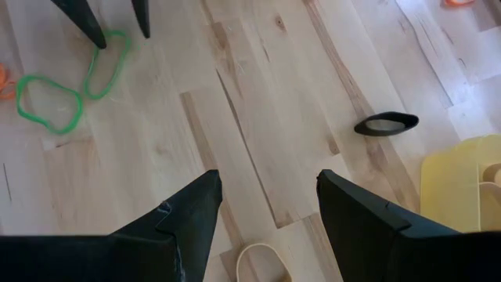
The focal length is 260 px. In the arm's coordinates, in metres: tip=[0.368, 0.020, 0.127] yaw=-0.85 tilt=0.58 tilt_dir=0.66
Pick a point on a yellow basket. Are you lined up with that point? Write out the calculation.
Yellow basket: at (462, 169)
Going straight down, the gripper lands at: (255, 189)
Gap right in the image ≈ 0.174 m
Gap up in the image ≈ 0.015 m
Image right, in the arm's axes = (cos(yaw), sin(yaw)) = (cos(-0.85), sin(-0.85)) = (0.660, -0.751)
Image up, in the arm's axes = (-sin(yaw), cos(yaw)) = (0.751, 0.660)
Move = gap right × image right + gap up × image up = 0.174 × (0.660, -0.751) + 0.015 × (0.751, 0.660) = (0.126, -0.121) m
New position = tip + move = (0.368, 0.020) + (0.126, -0.121) = (0.494, -0.101) m
Length of the move = √(0.126² + (-0.121)²) = 0.175 m
Lined up (within 0.02 m)? 0.175 ≥ 0.02, so no
